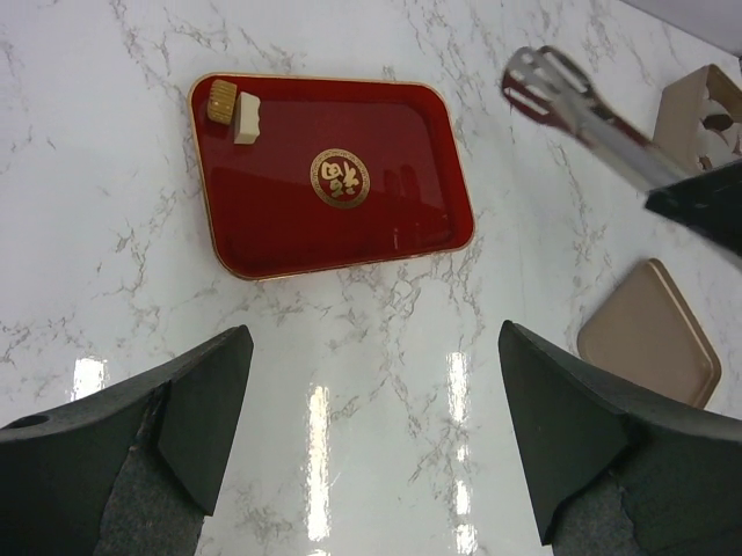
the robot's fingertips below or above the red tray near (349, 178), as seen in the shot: below
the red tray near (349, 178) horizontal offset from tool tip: left by 2.3cm
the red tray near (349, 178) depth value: 40.5cm
